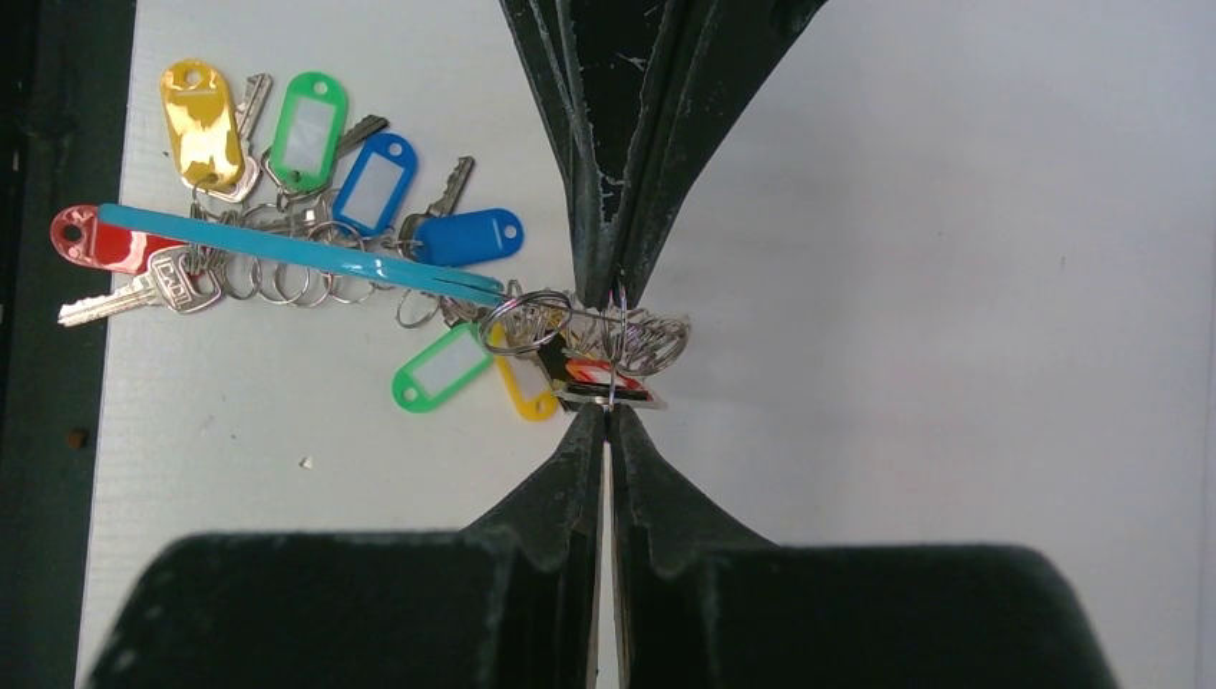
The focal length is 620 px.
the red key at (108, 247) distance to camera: 22.1 centimetres
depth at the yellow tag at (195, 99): 23.4 centimetres
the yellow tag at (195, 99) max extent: 5.0 centimetres
